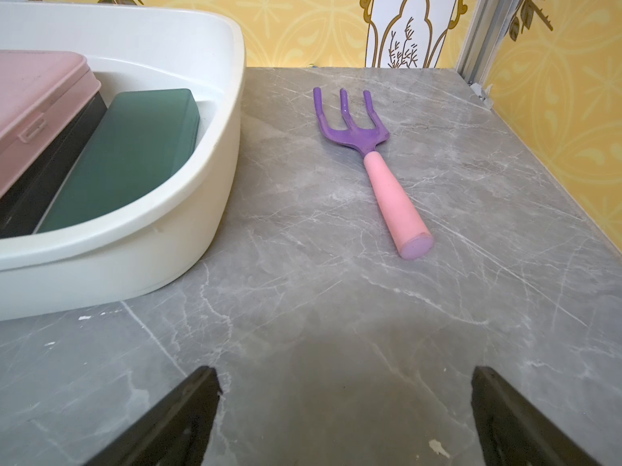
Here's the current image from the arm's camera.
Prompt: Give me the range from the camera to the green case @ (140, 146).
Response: 21.7 centimetres

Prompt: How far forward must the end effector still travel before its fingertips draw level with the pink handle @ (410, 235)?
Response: 10.6 centimetres

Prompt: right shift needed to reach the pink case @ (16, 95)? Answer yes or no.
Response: No

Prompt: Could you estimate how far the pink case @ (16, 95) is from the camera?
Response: 19.7 centimetres

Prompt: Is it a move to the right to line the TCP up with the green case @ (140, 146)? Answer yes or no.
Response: No

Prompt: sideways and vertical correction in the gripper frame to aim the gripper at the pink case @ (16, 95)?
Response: 23.5 centimetres left, 7.9 centimetres up

